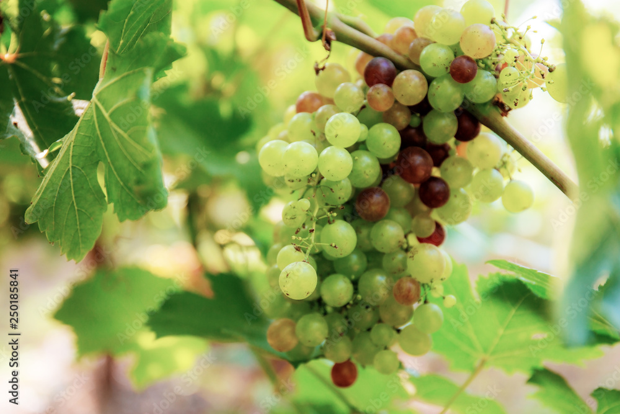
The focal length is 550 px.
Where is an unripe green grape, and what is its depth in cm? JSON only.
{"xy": [426, 262], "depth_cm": 22.9}
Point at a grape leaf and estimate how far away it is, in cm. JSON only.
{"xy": [501, 326], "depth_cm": 28.1}
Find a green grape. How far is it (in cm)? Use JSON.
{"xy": [558, 83], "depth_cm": 19.9}
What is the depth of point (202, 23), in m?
0.393
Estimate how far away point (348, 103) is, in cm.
22.9
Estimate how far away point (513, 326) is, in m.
0.278
